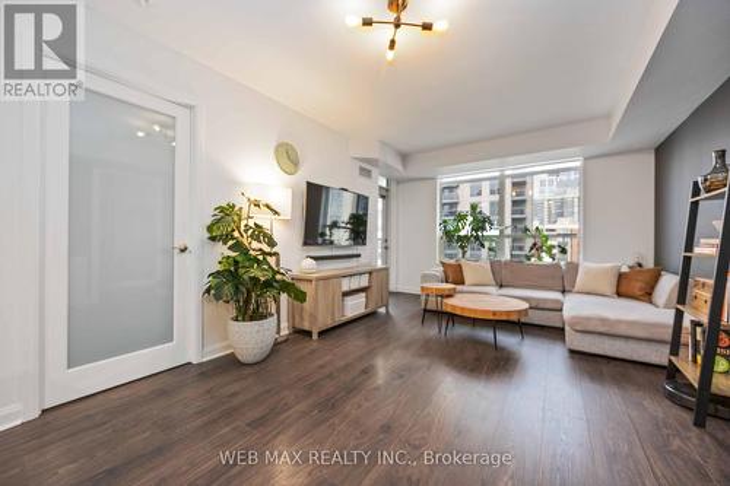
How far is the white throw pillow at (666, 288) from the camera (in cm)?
282.4
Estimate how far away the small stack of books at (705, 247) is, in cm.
186.6
